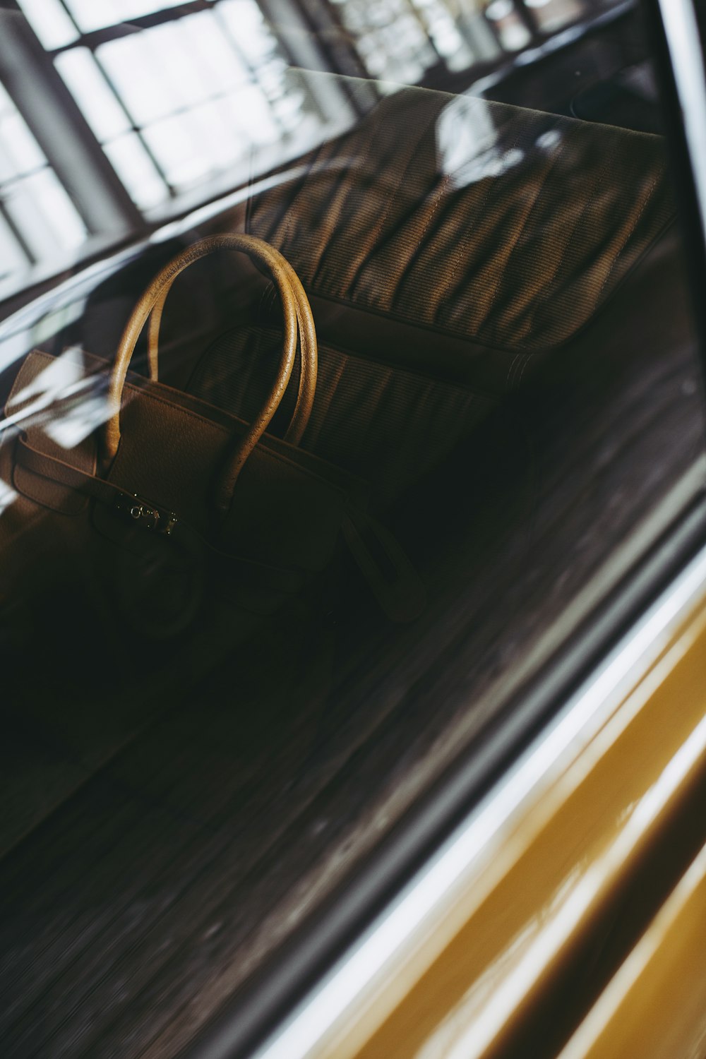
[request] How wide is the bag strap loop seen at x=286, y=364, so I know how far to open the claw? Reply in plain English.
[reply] From the image, the width of the bag strap loop seen at x=286, y=364 is estimated at 13.0 cm.
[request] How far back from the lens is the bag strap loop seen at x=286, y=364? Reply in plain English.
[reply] The bag strap loop seen at x=286, y=364 has a depth from the camera of 71.2 cm.
